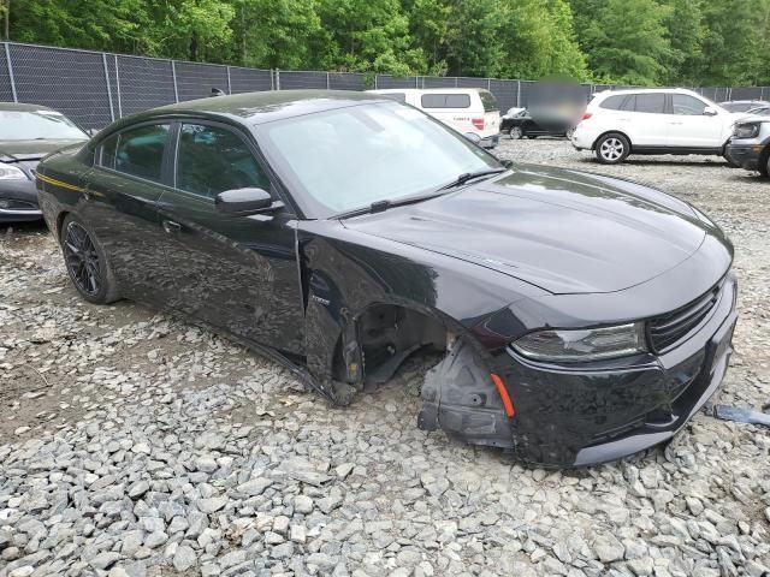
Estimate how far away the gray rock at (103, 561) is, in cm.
238.7
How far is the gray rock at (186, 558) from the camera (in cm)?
238.7
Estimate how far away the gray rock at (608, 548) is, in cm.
226.6
